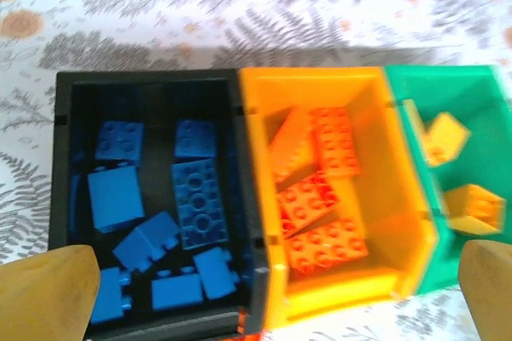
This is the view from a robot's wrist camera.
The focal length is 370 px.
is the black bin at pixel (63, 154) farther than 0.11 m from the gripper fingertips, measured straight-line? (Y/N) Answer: Y
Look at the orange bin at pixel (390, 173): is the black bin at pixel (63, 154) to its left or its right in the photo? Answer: left
